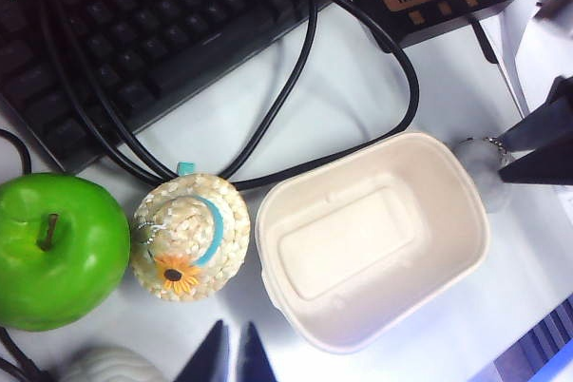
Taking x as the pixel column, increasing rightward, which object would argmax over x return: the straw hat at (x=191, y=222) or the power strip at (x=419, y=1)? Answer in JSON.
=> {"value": "the power strip"}
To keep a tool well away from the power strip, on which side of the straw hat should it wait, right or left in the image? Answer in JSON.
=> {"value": "left"}
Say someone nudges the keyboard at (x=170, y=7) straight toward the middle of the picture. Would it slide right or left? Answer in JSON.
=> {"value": "right"}
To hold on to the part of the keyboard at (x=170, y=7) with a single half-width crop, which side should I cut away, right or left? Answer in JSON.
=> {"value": "right"}
